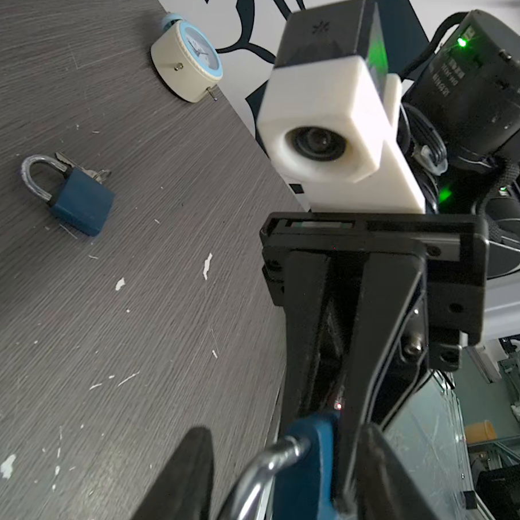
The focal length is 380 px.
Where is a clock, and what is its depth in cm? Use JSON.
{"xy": [183, 54], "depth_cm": 46.8}
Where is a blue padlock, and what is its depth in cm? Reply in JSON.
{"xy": [80, 203], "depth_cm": 30.9}
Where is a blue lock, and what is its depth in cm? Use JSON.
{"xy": [306, 518], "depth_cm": 11.1}
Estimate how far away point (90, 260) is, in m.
0.31
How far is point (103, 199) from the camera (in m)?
0.33
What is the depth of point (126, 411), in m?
0.29
